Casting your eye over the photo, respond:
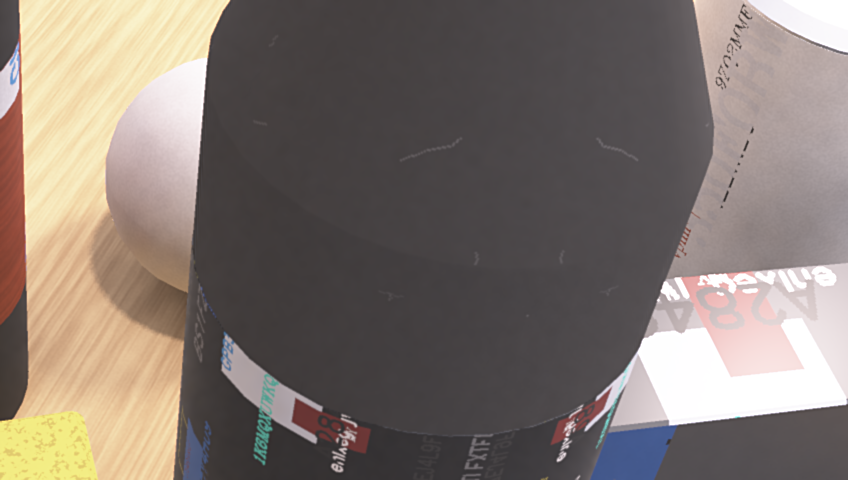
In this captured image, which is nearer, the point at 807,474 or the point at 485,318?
the point at 485,318

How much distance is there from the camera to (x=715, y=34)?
1.382ft

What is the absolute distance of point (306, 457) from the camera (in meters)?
0.242

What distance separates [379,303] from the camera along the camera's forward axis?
0.215 meters

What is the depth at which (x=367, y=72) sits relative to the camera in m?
0.201

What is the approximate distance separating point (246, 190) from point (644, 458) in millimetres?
129

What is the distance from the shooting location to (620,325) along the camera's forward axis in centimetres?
23.1

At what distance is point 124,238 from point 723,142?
164 millimetres

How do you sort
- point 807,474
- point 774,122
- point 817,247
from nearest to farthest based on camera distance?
point 807,474, point 774,122, point 817,247

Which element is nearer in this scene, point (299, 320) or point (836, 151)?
point (299, 320)

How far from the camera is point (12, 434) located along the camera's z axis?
365 mm

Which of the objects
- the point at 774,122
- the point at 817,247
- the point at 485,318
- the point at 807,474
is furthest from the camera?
the point at 817,247

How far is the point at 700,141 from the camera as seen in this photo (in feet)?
0.736

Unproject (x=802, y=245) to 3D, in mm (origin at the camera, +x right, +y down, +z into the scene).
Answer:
(106, 2, 443)

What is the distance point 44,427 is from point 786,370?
17.0cm

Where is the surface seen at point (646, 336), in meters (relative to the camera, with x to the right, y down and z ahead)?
(0.046, 0.020, 0.324)

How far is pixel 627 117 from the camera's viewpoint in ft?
0.679

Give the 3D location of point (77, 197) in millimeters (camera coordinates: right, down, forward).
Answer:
(-103, -13, 468)

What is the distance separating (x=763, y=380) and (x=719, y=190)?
128 millimetres

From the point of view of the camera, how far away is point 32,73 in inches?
19.86

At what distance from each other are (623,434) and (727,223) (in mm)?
151

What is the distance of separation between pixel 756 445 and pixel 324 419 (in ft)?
0.400

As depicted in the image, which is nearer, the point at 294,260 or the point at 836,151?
the point at 294,260
